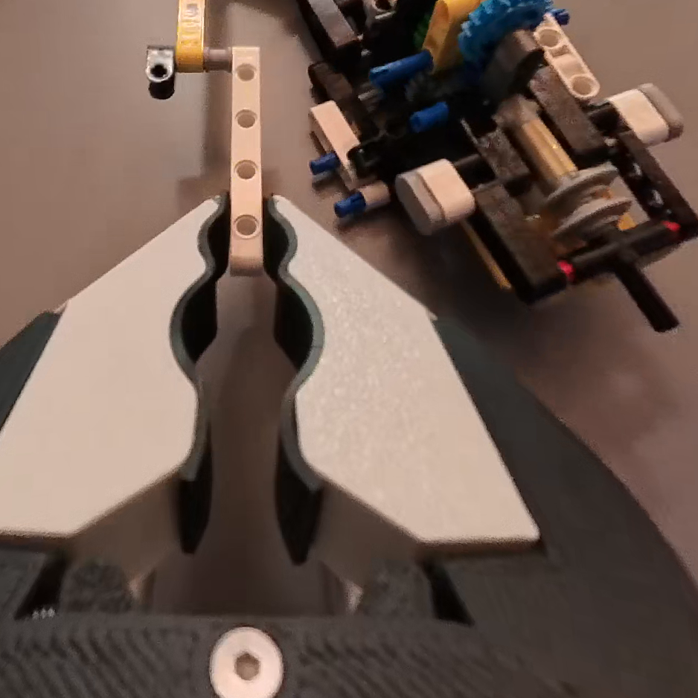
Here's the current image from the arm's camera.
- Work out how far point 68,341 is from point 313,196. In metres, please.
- roughly 0.111 m
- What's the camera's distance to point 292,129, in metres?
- roughly 0.185 m
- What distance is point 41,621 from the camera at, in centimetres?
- roughly 5.4 cm
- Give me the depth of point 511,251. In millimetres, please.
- roughly 137 mm
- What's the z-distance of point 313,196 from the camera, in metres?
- roughly 0.180 m
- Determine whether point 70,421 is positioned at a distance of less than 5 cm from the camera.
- nope
